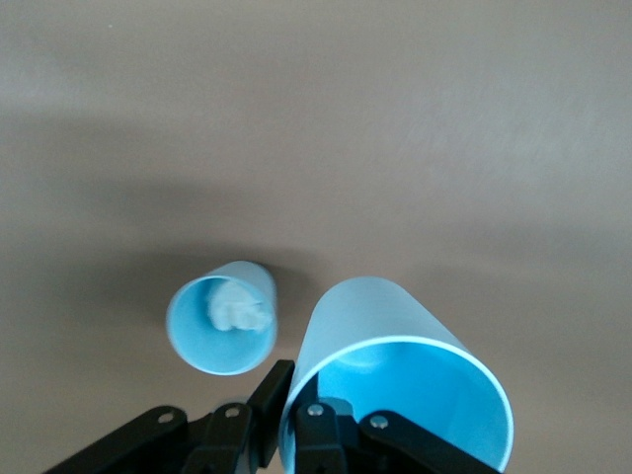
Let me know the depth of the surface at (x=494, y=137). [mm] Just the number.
318
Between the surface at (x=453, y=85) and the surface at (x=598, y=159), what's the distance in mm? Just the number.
140
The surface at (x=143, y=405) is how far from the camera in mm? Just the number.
370
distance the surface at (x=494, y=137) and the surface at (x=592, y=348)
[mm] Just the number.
220
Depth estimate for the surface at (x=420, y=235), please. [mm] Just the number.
335
